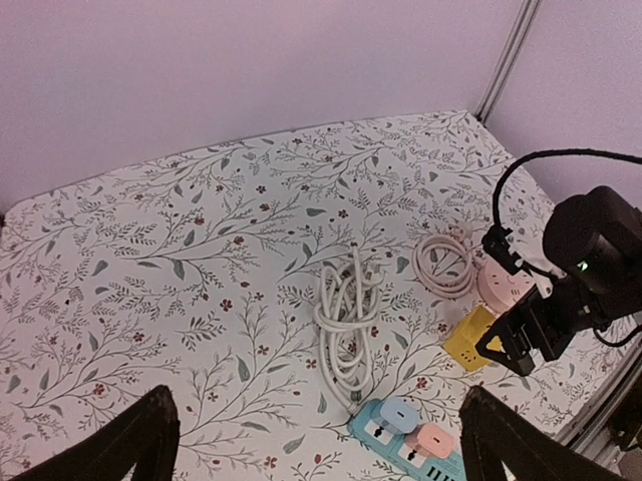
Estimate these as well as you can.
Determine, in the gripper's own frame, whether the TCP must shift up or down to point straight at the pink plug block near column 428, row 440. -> Down.
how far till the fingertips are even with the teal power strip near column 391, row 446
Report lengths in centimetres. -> About 13.6 cm.
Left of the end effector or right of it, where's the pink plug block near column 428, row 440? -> Right.
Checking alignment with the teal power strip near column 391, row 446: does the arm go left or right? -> Right.
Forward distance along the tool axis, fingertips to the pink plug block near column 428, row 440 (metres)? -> About 0.120 m.
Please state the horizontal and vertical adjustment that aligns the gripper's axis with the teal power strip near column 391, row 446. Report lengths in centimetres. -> 8.1 cm to the right; 26.4 cm down.
